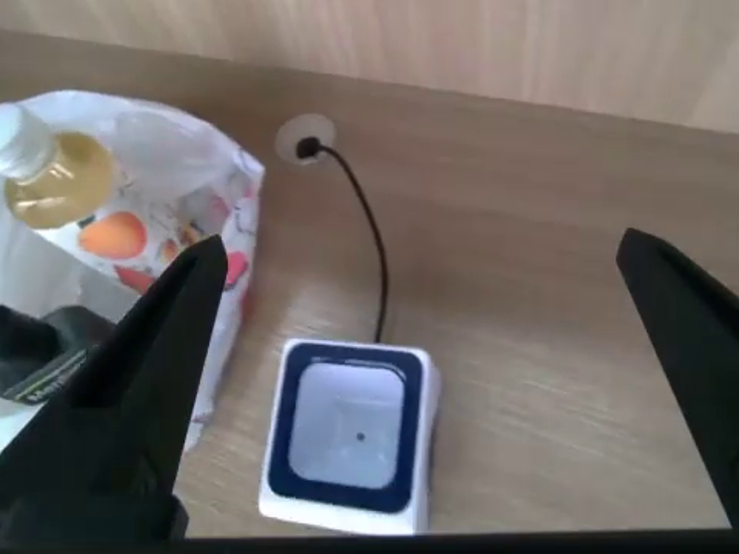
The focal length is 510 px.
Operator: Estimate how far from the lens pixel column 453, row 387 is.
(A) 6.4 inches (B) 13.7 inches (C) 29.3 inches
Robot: (B) 13.7 inches
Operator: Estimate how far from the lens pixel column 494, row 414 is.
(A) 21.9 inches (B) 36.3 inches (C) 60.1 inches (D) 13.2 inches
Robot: (D) 13.2 inches
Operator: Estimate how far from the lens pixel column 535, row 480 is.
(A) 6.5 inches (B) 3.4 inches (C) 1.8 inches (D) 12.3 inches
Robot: (D) 12.3 inches
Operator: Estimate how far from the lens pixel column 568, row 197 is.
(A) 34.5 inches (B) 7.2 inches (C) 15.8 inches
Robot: (C) 15.8 inches
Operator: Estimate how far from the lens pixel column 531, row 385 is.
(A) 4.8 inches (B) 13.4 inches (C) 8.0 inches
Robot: (B) 13.4 inches
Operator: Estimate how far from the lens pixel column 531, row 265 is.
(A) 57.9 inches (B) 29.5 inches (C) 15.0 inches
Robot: (C) 15.0 inches
